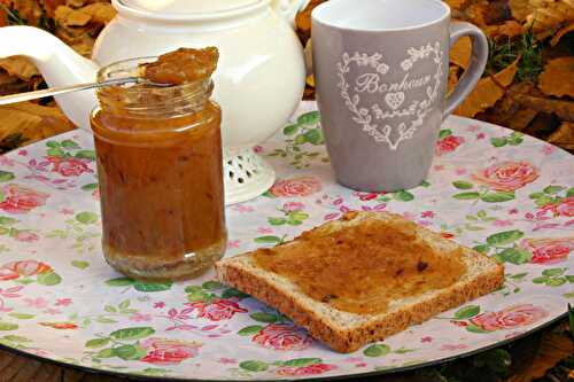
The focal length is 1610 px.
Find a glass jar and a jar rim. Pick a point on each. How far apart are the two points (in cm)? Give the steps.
Glass jar: pixel (160, 177), depth ≈ 79.7 cm
Jar rim: pixel (149, 94), depth ≈ 78.6 cm
Offset across the image ≈ 4.0 cm
Depth offset = 79.7 - 78.6 = 1.1 cm
Straight-line distance = sqrt(offset across the image^2 + depth offset^2) = sqrt(4.0^2 + 1.1^2) = 4.1 cm
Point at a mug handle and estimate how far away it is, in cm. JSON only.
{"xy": [473, 67], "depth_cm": 95.8}
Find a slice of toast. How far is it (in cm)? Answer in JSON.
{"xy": [354, 322], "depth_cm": 75.4}
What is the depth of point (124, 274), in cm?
82.8
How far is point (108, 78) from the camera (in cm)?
81.0
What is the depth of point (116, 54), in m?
0.88
